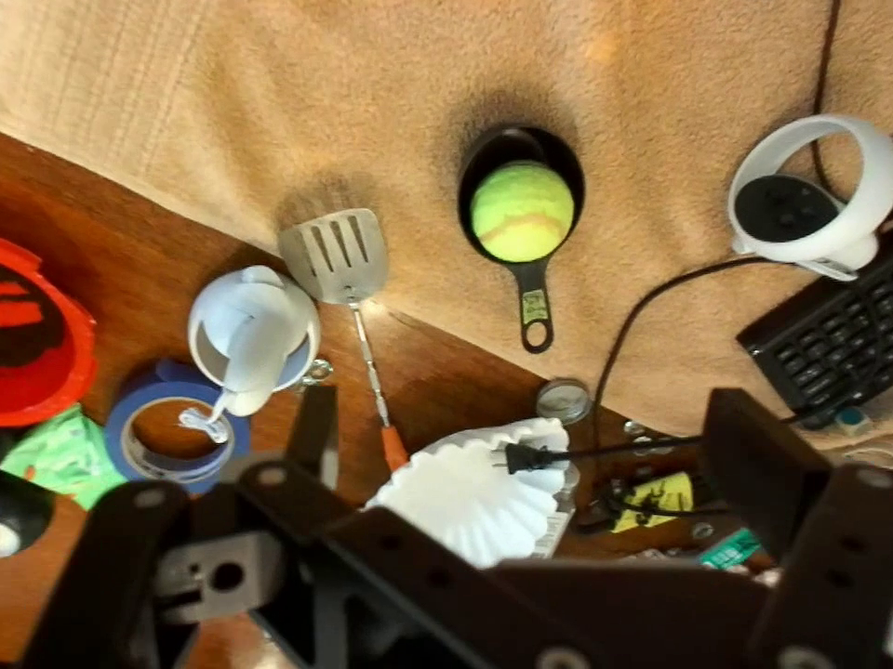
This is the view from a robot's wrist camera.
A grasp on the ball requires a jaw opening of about 6.1 cm.
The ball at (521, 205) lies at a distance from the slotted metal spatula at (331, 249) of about 12.6 cm.
